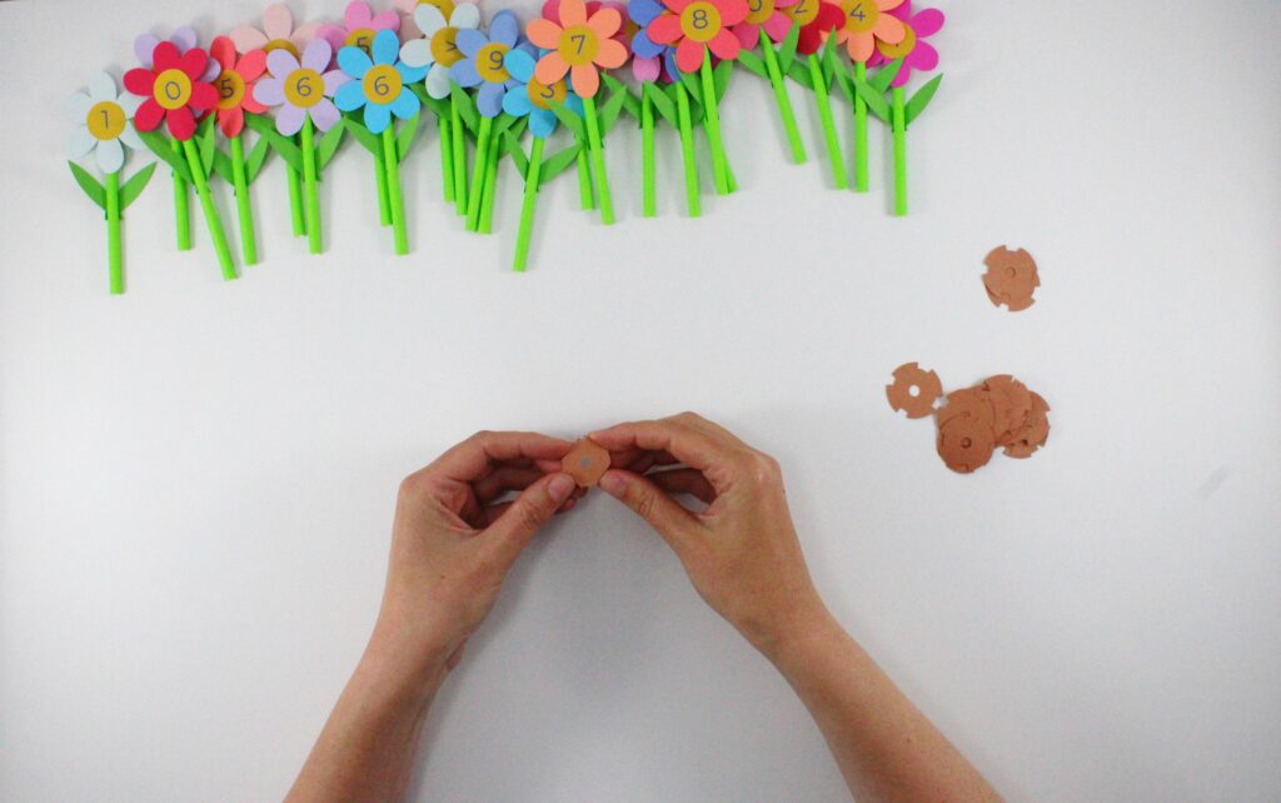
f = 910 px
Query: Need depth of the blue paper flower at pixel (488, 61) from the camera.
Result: 21.5 in.
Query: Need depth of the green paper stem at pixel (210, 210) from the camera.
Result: 22.5 in.
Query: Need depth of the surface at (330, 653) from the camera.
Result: 21.9 in.
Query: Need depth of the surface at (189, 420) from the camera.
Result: 22.6 in.
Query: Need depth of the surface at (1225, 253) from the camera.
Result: 21.1 in.
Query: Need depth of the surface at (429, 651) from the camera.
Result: 19.9 in.
